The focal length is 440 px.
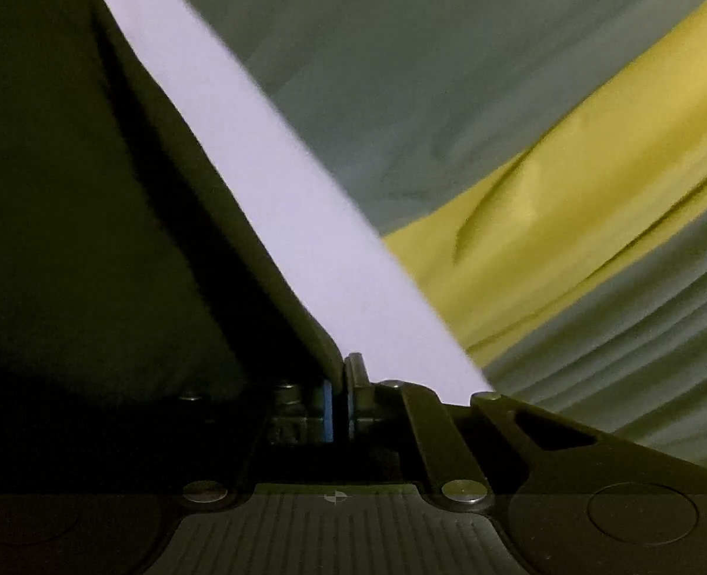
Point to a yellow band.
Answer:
(596, 150)

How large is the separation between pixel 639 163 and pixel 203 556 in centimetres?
75.3

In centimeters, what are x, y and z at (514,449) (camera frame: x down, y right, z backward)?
(3.0, 3.0, -7.3)

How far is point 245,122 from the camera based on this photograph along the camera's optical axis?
0.268 meters

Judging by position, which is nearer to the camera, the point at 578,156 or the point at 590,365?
the point at 578,156

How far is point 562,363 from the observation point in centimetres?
84.0

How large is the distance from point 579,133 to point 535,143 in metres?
0.081

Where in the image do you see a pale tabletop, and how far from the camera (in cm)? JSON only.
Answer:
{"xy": [273, 150], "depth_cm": 27.8}

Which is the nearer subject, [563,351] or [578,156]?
[578,156]

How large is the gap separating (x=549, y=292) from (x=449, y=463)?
724mm

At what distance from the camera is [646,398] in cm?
77.5

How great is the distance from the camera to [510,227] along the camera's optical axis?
70.6 cm

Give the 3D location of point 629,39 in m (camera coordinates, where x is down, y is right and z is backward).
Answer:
(-0.395, 0.461, -0.516)

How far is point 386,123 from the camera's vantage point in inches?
29.35

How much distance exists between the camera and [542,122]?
25.34 inches

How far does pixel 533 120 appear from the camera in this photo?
64.8 cm

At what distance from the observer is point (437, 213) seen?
76.2cm

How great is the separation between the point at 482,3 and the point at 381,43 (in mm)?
196
